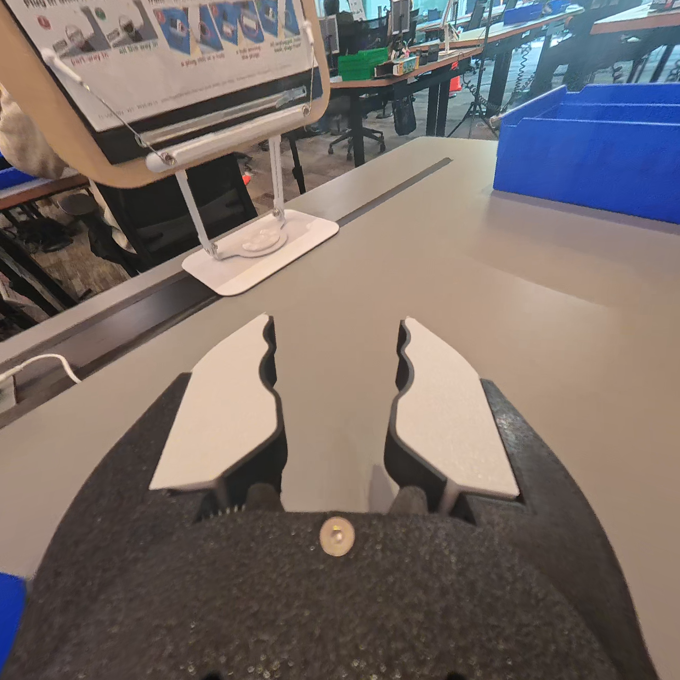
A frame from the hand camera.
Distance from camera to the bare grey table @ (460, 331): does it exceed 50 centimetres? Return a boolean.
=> False
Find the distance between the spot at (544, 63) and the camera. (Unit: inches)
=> 117.7 inches
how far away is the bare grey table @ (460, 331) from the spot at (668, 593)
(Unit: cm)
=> 20.2 centimetres
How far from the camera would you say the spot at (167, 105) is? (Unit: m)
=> 0.278 metres
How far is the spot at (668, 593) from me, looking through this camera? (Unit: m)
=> 0.146 metres
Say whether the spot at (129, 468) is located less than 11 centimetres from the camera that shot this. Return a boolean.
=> True
